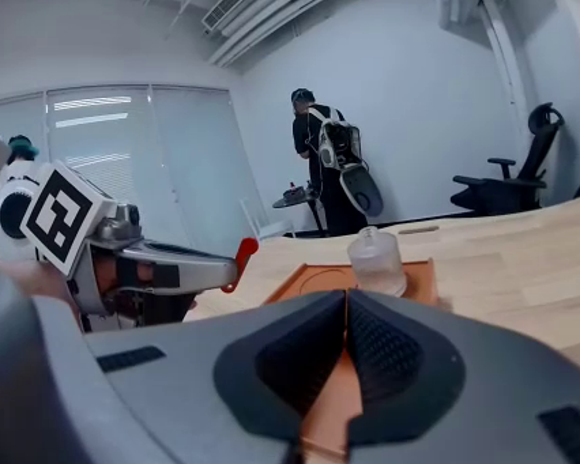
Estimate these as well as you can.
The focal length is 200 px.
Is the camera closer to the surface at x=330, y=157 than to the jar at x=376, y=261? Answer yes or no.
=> no
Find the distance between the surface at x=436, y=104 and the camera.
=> Depth: 129 cm.
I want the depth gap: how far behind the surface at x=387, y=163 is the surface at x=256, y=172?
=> It's 100 cm deeper.
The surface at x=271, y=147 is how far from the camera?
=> About 255 cm.
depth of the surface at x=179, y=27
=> Maybe 178 cm.
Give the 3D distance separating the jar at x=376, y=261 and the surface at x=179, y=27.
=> Looks like 332 cm.
